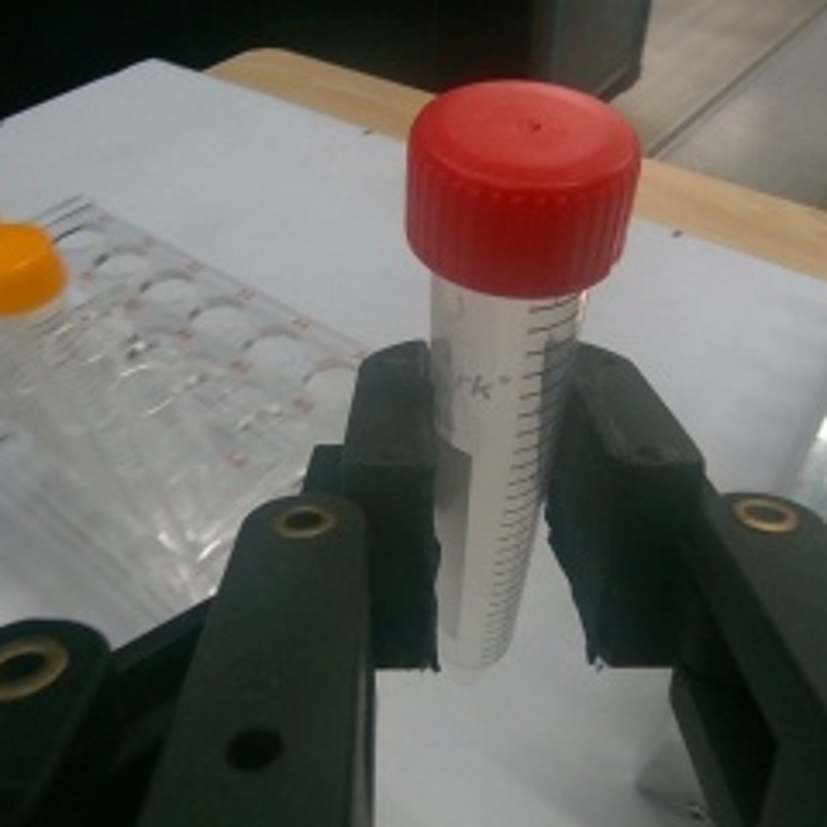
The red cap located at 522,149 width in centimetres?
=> about 2.0 centimeters
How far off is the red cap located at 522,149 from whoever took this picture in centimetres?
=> about 6.2 centimeters
